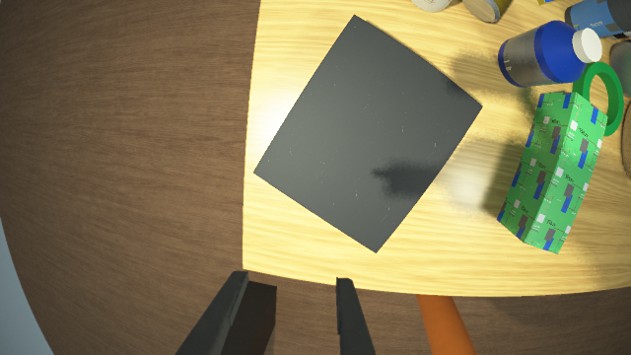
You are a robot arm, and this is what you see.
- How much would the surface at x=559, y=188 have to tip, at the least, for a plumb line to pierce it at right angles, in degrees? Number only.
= 0
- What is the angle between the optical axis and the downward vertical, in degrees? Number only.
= 15
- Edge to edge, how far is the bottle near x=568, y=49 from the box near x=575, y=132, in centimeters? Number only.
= 2
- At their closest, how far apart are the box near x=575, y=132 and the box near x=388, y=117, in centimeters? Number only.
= 10
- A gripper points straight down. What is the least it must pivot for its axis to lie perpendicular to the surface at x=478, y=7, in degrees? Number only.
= 90
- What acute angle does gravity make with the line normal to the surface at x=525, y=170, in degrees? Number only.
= 90
